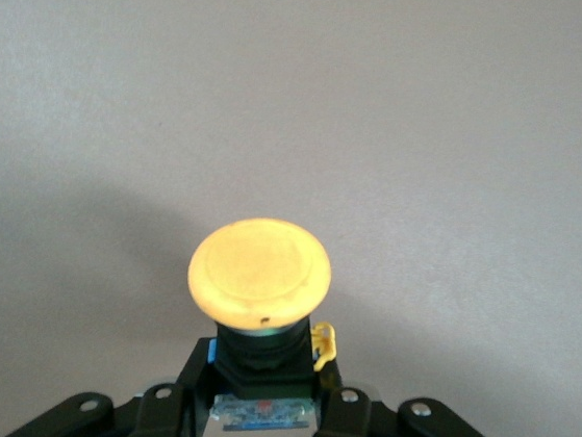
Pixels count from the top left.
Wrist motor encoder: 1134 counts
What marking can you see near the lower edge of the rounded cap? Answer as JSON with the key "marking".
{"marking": "a small dark spot"}

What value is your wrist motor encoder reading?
1134 counts

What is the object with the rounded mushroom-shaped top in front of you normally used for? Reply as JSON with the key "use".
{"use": "being pressed as a push button"}

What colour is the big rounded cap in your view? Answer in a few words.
Yellow

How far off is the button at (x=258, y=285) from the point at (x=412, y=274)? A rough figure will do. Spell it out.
seventeen centimetres

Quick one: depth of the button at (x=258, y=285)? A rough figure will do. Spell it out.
ten centimetres

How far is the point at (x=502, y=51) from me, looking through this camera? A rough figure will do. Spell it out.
twenty-five centimetres

